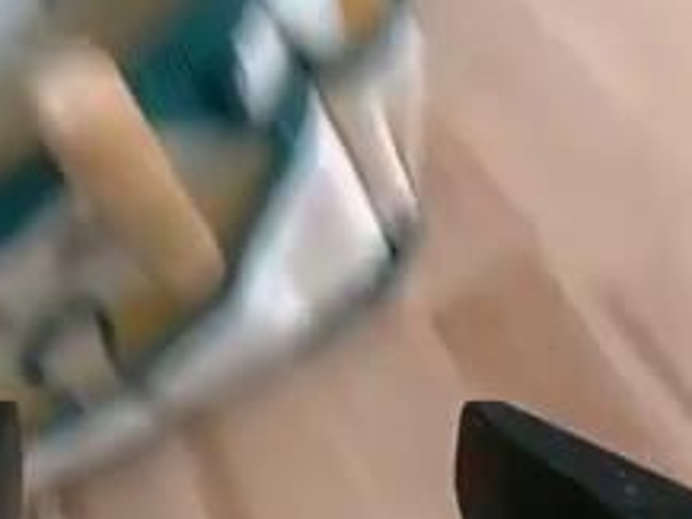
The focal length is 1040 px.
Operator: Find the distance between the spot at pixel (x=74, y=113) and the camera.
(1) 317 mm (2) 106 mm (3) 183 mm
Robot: (3)
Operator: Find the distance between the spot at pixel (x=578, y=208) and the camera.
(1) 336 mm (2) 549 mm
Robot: (1)
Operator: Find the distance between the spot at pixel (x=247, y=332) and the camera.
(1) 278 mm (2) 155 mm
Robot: (1)
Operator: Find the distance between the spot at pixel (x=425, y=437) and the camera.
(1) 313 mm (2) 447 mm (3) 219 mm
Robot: (1)
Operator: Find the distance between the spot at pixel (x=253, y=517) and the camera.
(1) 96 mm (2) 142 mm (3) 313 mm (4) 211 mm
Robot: (3)
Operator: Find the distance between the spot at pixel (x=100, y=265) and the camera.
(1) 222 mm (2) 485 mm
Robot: (1)
